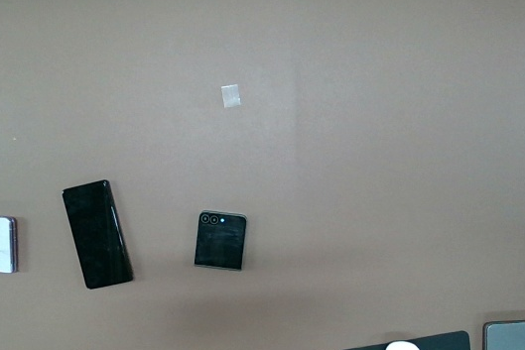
Suppose the small squarish black phone at (x=220, y=230) leans over sideways onto the longer black slab phone at (x=105, y=265). Which side of the small squarish black phone at (x=220, y=230) should be propped, right or left, camera's view? -> left
Suppose the camera were aimed squarely at the longer black slab phone at (x=105, y=265). Which way, right or left, should it pan to center the small squarish black phone at (x=220, y=230)? -> right
